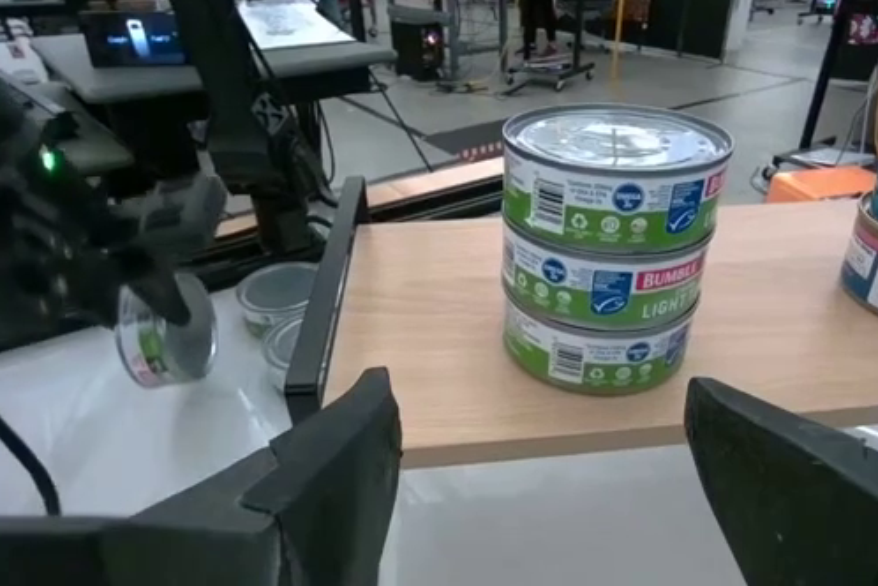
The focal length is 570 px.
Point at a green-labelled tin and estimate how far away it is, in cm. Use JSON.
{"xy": [616, 166], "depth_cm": 18.6}
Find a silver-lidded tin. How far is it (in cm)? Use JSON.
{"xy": [164, 350], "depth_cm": 39.6}
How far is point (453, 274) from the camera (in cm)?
32.2
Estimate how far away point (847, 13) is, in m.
2.721
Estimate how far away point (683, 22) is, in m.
5.116
